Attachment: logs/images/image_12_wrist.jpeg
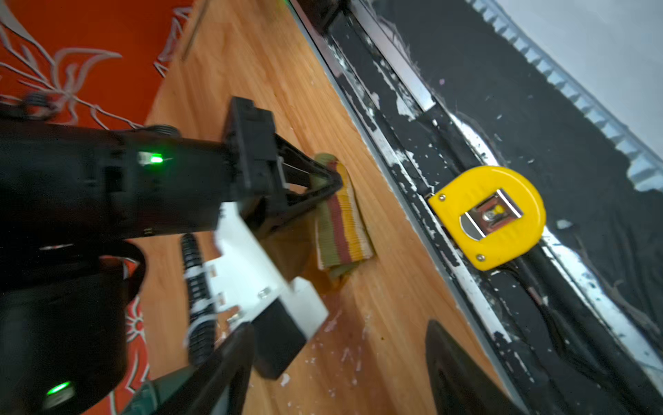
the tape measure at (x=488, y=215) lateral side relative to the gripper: Right
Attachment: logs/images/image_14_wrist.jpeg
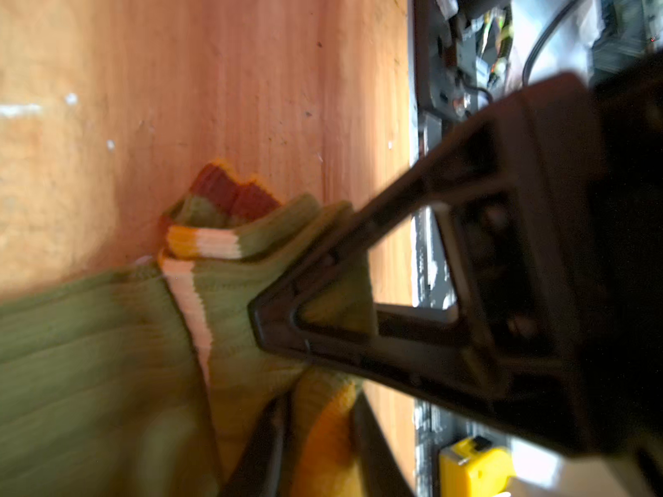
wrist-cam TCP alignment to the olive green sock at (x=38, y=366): Left: 7.4 centimetres, then up: 2.5 centimetres
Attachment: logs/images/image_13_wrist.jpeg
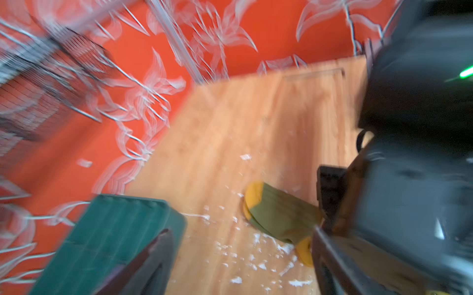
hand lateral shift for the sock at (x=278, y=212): Right: 8.3 centimetres
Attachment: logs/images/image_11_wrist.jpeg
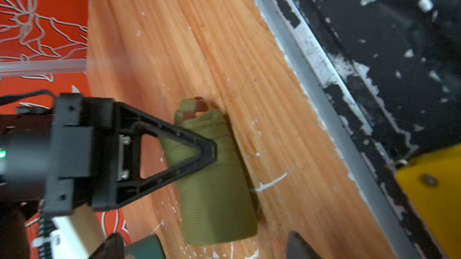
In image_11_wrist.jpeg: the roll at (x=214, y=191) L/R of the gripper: Right
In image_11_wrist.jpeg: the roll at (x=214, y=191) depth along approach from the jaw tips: 6.0 centimetres
